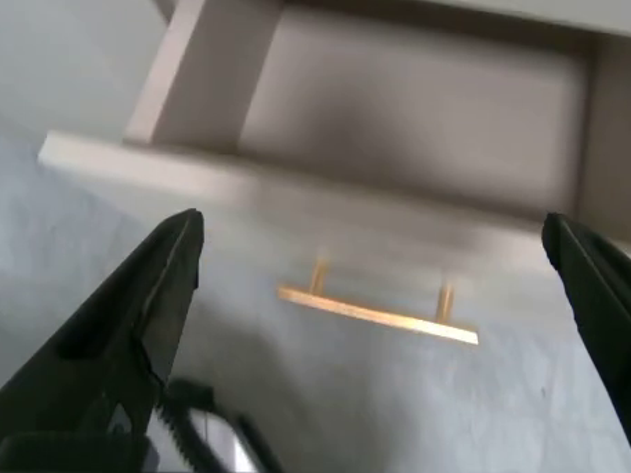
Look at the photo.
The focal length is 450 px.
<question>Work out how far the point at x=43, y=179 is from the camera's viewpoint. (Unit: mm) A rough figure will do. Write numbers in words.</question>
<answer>Eight hundred seventy-eight millimetres</answer>
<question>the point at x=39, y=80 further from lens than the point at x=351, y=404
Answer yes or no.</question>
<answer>No</answer>
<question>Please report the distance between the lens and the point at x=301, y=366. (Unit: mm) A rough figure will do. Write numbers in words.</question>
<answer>Seven hundred twenty-nine millimetres</answer>
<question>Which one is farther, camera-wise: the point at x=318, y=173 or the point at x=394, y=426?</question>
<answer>The point at x=394, y=426</answer>
